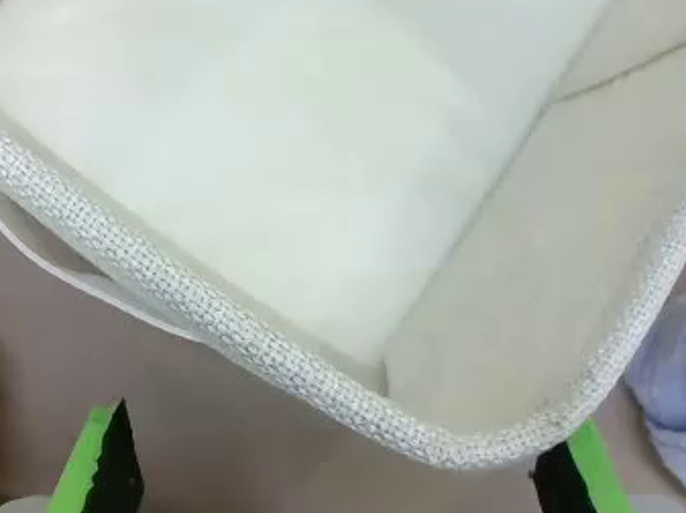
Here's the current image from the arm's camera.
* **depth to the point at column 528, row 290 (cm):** 18.2
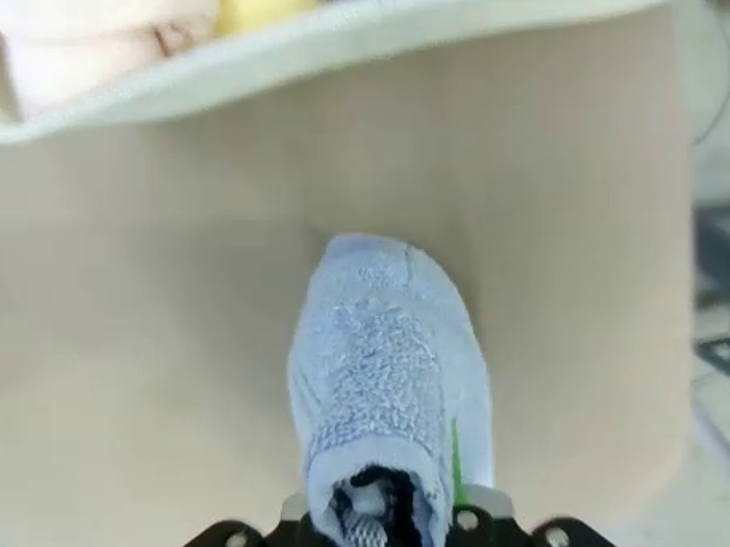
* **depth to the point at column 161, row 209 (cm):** 31.2
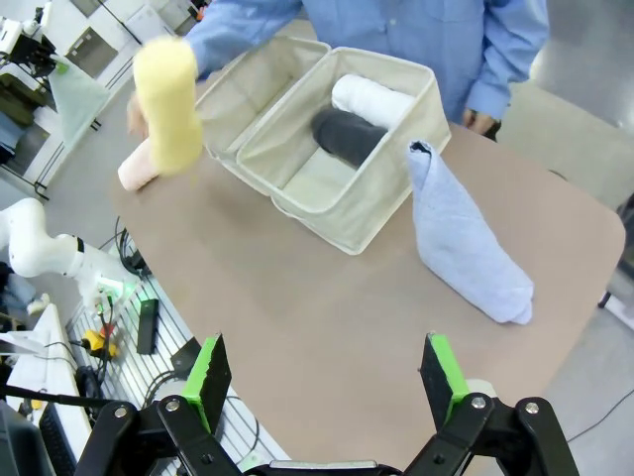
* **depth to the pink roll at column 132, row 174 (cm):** 83.2
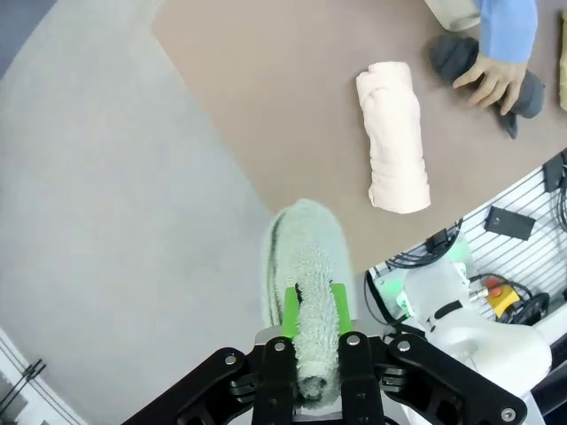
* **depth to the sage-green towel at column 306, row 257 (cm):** 16.9
